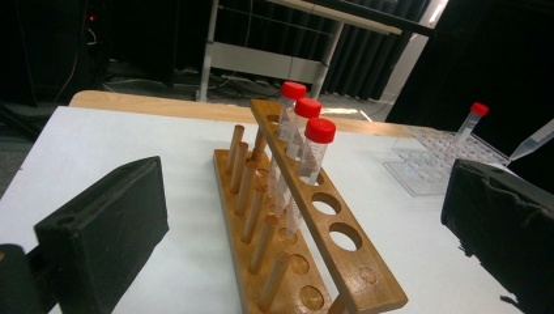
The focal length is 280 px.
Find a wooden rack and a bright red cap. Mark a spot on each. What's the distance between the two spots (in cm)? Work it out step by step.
Wooden rack: at (273, 264), depth: about 17.7 cm
Bright red cap: at (309, 106), depth: about 22.4 cm
Offset across the image: about 11.1 cm
Depth offset = 22.4 - 17.7 = 4.7 cm
Distance = sqrt(offset across the image^2 + depth offset^2) = sqrt(11.1^2 + 4.7^2) = 12.1 cm
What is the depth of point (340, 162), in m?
0.429
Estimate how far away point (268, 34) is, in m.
2.055
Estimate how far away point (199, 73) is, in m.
2.196
